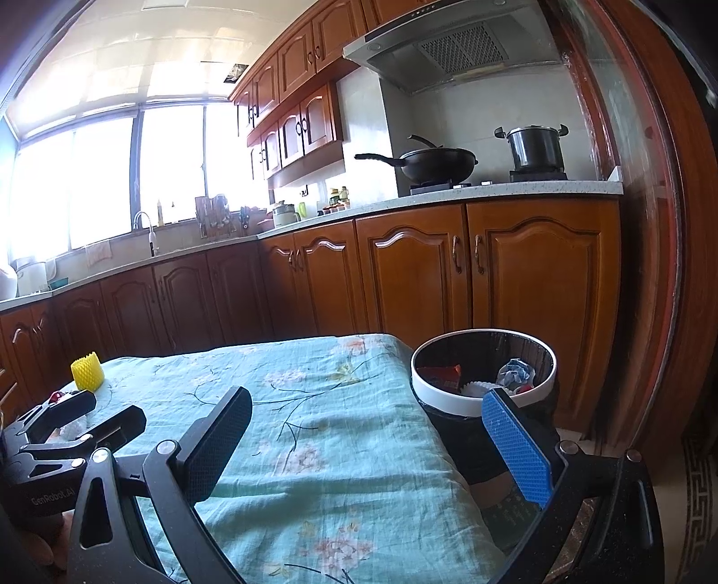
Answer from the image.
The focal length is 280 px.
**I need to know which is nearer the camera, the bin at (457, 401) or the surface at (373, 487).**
The surface at (373, 487)

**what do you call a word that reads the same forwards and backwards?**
a palindrome

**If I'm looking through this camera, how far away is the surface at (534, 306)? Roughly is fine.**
67 cm

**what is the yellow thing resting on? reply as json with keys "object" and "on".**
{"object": "yellow thing", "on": "blue floral cloth"}

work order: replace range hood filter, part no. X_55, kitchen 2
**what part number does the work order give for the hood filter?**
X_55

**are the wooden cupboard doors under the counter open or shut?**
they're shut.

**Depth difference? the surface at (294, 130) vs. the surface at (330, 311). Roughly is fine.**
22 cm

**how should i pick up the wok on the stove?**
by its long handle, keeping it level

